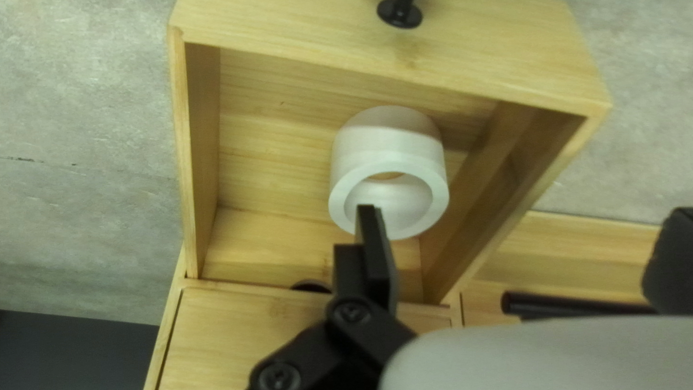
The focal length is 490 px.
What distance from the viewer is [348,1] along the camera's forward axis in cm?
18.0

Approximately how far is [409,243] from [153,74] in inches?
7.44

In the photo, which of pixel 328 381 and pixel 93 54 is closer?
pixel 328 381

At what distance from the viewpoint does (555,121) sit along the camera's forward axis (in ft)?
0.664

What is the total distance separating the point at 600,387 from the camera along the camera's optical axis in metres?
0.072

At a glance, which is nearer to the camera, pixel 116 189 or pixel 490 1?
pixel 490 1

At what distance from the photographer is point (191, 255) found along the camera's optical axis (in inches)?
10.23

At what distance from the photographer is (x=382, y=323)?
0.103 meters

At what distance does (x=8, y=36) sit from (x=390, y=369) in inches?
10.40

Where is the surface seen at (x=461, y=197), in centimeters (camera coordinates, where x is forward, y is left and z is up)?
(28.3, -6.4, -0.1)

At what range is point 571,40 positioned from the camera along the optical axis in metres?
0.191

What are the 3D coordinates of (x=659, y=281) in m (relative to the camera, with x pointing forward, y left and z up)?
(0.154, -0.093, -0.026)

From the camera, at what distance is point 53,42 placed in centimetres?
24.3

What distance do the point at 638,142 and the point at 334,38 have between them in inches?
8.23

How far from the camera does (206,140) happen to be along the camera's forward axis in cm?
23.9

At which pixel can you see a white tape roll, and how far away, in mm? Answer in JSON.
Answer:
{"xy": [387, 132], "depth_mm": 245}

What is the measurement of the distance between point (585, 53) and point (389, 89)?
0.091 m

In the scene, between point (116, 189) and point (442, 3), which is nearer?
point (442, 3)
